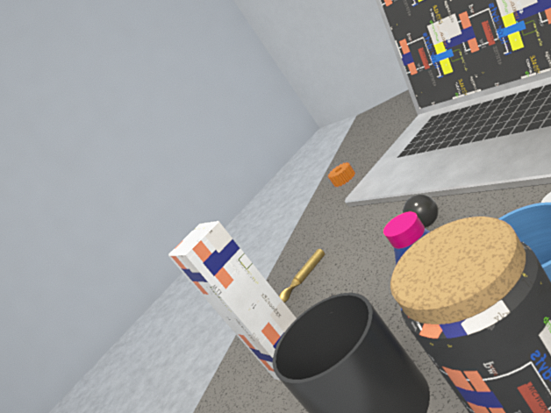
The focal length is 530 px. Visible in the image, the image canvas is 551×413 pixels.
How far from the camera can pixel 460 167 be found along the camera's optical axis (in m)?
0.663

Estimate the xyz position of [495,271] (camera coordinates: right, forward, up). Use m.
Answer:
(0.108, 0.261, -0.032)

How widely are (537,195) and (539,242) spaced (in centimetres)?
15.9

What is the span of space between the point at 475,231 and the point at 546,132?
376mm

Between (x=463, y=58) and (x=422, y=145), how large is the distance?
0.487ft

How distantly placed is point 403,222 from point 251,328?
179 millimetres

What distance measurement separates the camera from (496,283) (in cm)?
26.0

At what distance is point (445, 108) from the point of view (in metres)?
0.856

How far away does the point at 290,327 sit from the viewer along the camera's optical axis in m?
0.445

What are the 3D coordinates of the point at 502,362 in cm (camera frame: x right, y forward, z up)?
(11.6, 27.1, -8.0)

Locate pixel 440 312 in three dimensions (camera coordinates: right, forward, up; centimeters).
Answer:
(8.4, 26.8, -5.4)

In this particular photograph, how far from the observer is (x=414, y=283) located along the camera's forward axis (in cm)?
29.3

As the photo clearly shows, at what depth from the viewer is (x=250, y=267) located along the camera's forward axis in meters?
0.509

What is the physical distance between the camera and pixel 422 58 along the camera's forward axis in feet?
2.800

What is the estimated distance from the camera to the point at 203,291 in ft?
1.676

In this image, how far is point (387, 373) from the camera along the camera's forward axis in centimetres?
38.3

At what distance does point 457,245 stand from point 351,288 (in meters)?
0.324
